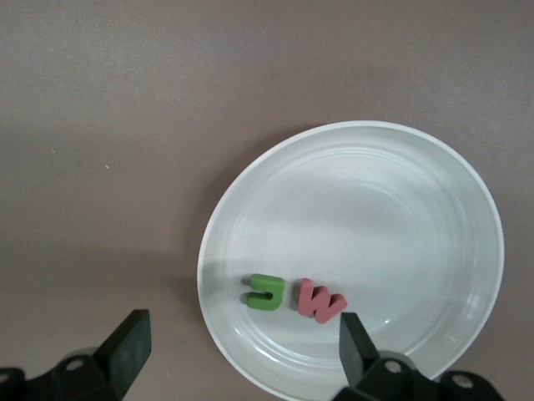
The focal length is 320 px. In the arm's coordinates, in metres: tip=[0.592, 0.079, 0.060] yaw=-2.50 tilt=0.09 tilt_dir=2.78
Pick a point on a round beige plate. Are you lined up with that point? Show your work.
Round beige plate: at (400, 192)
Spot straight below the gripper: (248, 272)
Error right in the picture ≈ 0.102 m
Error up in the picture ≈ 0.053 m
Picture right, in the arm's axes = (cos(yaw), sin(yaw)) = (cos(-2.50), sin(-2.50)) = (-0.801, -0.598)
Picture up, in the arm's axes = (-sin(yaw), cos(yaw)) = (0.598, -0.801)
Move = error right × picture right + error up × picture up = 0.102 × (-0.801, -0.598) + 0.053 × (0.598, -0.801) = (-0.050, -0.103) m
New position = tip + move = (0.592, 0.079) + (-0.050, -0.103) = (0.542, -0.024) m
Distance to move = √((-0.050)² + (-0.103)²) = 0.114 m
Lined up (within 0.02 m)? 0.114 ≥ 0.02, so no
